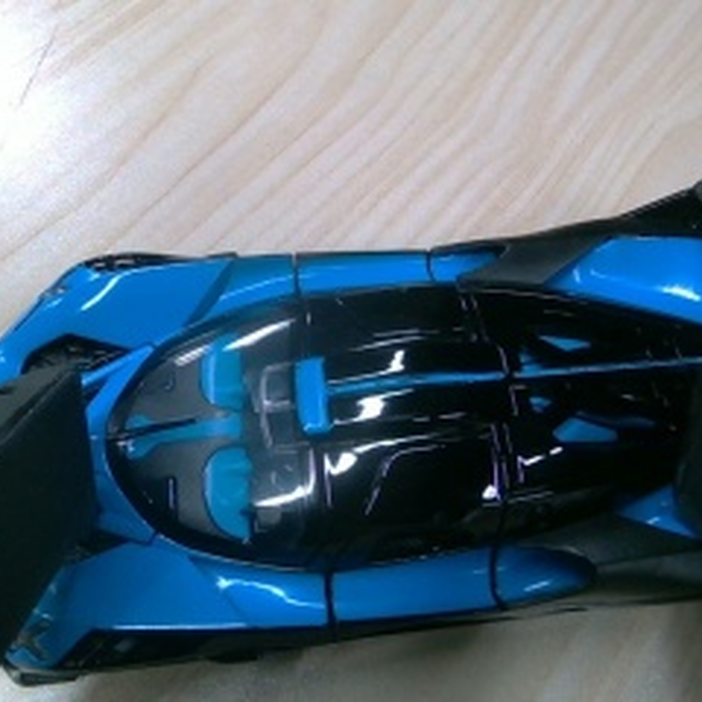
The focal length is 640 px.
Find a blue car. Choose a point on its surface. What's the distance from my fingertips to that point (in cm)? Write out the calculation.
Where the fingertips would meet: pixel (379, 387), depth ≈ 11.2 cm
Blue car: pixel (387, 419), depth ≈ 8.7 cm
Ahead = object depth − fingertip depth = 8.7 − 11.2 = -2.5 cm
Right of the fingertips ≈ -0.1 cm
Down from the fingertips ≈ 0.3 cm
Total distance = √(ahead² + right² + down²) = √((-2.5)² + (-0.1)² + 0.3²) = 2.5 cm
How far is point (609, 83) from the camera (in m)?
0.17
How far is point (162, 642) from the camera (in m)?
0.08
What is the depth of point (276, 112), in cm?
16.2
